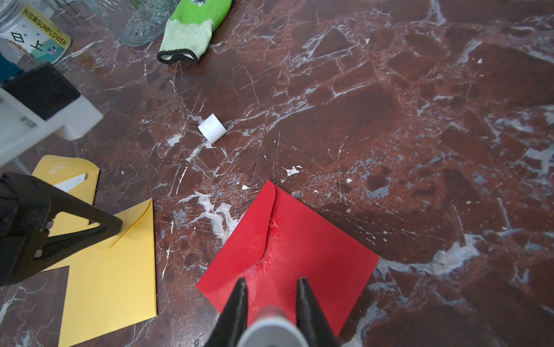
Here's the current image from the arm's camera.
Compare the depth of point 239,237 and point 197,182; which is closer to the camera?
point 239,237
Say whether point 102,141 sits closer to the lens than point 415,282 does. True or false?
false
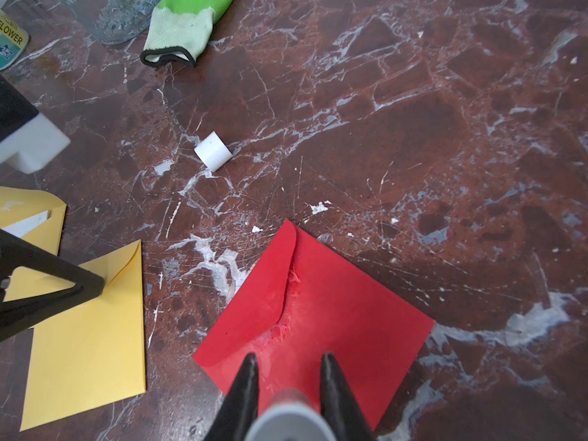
Compare the depth of point 189,193 and point 135,395; which is closer to the camera?
point 135,395
Say whether point 119,240 sits closer to the lens than point 365,185 does. True or false?
false
